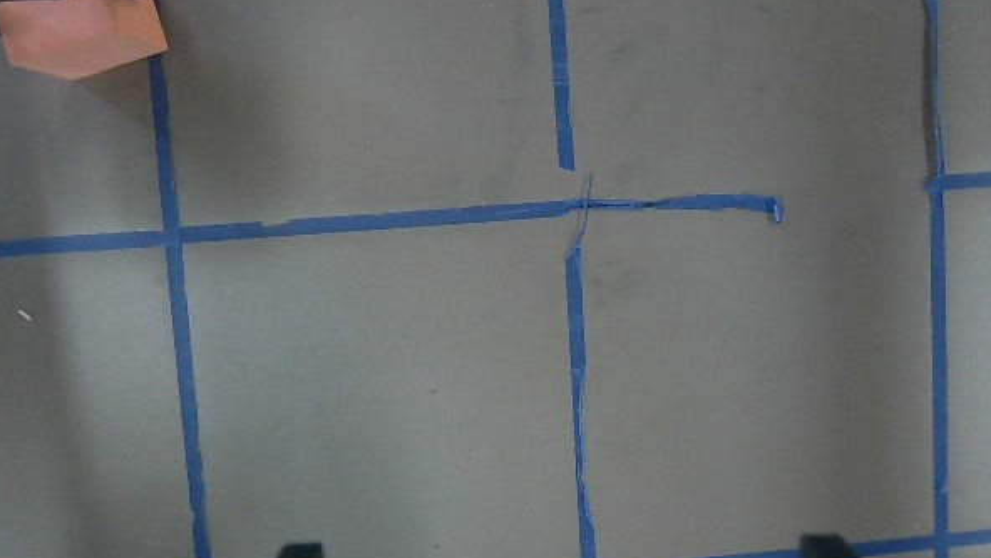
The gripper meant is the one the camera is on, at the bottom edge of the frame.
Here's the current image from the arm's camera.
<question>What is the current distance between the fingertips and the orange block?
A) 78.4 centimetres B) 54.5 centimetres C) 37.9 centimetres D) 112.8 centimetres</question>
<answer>C</answer>
